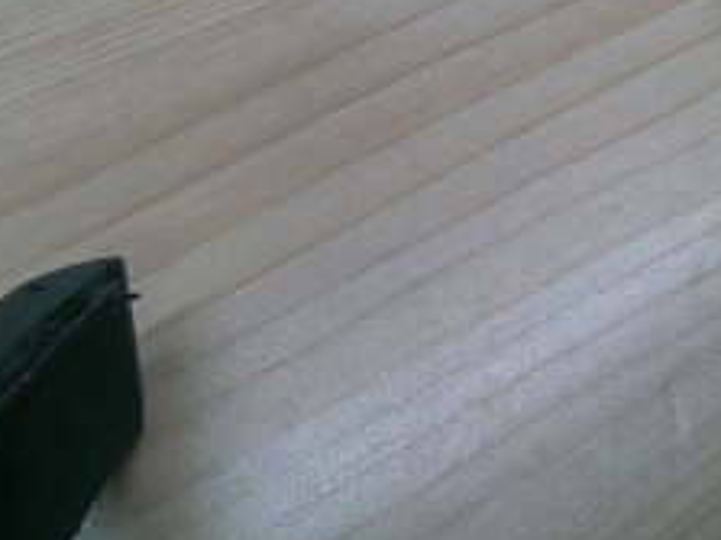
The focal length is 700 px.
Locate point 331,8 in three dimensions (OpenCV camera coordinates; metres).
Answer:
(-0.005, -0.048, 0.126)

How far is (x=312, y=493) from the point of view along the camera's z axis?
92 mm

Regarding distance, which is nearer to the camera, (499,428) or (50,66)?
(499,428)

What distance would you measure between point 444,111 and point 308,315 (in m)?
0.041

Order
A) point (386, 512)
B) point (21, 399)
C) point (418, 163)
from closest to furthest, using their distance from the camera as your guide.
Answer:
1. point (21, 399)
2. point (386, 512)
3. point (418, 163)

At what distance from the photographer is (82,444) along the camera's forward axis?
0.252ft

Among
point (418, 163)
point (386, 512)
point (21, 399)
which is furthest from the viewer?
point (418, 163)

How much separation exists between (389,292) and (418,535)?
33mm

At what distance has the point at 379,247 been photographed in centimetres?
10.6

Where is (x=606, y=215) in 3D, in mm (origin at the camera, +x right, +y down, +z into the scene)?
(38, -8, 106)

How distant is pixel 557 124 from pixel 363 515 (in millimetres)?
68

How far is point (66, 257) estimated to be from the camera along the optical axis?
0.356 feet

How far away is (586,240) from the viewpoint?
0.342ft

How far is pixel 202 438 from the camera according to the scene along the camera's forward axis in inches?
3.78

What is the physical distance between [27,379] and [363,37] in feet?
0.270

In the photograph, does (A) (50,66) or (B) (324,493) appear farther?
(A) (50,66)

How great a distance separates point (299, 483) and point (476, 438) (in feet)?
0.079

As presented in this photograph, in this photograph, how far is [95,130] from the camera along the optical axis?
0.118 metres

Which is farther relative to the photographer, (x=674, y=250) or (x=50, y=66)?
(x=50, y=66)

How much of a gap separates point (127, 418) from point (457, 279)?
1.91 inches

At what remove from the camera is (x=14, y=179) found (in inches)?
4.52

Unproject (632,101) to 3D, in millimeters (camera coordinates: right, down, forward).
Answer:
(46, -28, 114)

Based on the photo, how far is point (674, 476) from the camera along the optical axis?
0.294 feet
